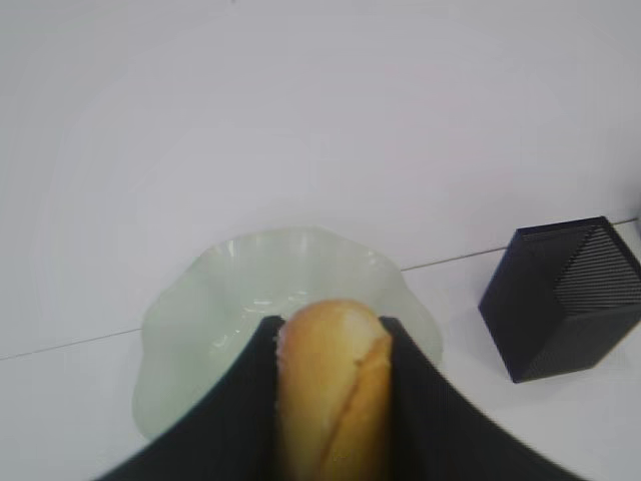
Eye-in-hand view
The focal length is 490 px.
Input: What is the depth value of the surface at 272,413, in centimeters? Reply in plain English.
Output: The estimated depth of the surface at 272,413 from the camera is 9.0 cm.
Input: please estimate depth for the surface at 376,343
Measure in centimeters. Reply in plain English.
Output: From the lens, the surface at 376,343 is about 10.0 cm away.
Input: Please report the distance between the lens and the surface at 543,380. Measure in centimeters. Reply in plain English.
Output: The depth of the surface at 543,380 is 39.5 cm.
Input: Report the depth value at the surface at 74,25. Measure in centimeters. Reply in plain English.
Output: The surface at 74,25 appears at a camera distance of 69.4 cm.
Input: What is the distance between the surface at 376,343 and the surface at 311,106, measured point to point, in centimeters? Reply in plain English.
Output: Between the surface at 376,343 and the surface at 311,106, the distance is 52.9 cm.
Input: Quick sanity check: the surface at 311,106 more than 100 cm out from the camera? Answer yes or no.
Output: No.
